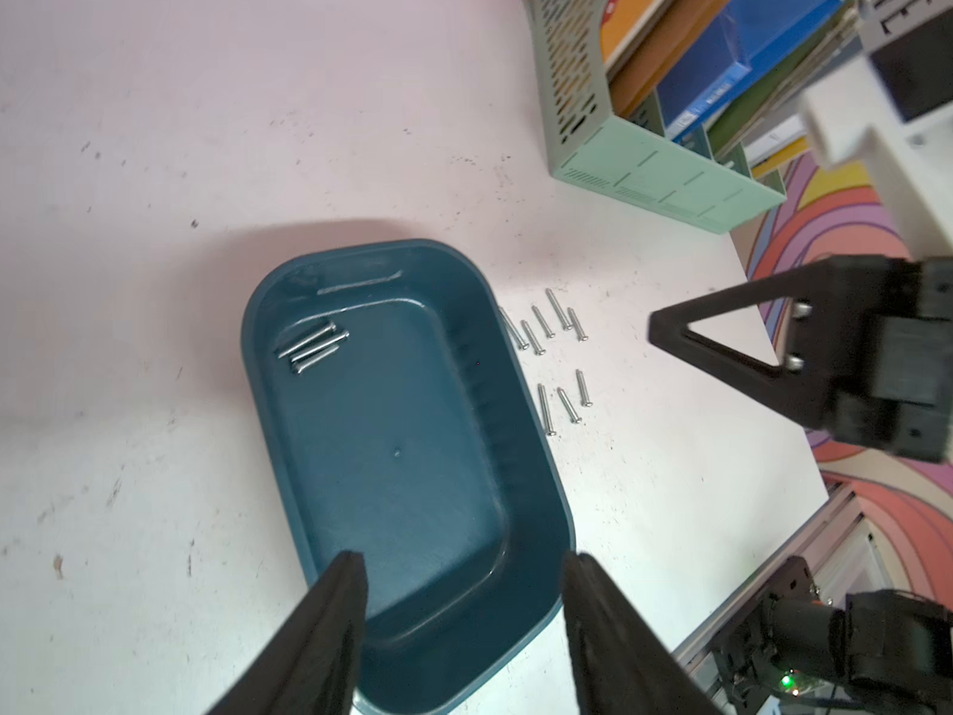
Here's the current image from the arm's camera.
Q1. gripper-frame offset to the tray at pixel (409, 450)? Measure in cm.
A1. Left 3.7 cm; down 10.9 cm; forward 17.0 cm

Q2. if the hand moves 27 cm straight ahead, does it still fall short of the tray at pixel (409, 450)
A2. Nope

